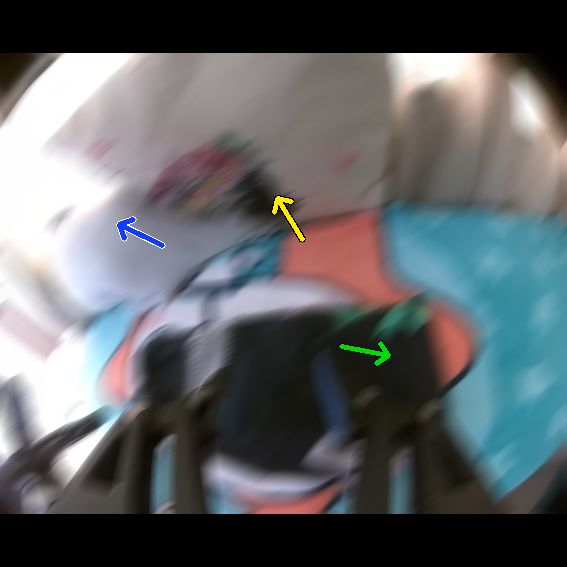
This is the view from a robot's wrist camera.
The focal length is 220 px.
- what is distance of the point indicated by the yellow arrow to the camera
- 197 millimetres
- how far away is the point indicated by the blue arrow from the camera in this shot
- 209 millimetres
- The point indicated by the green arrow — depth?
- 154 millimetres
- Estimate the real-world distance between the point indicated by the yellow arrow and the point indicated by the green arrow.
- 173 millimetres
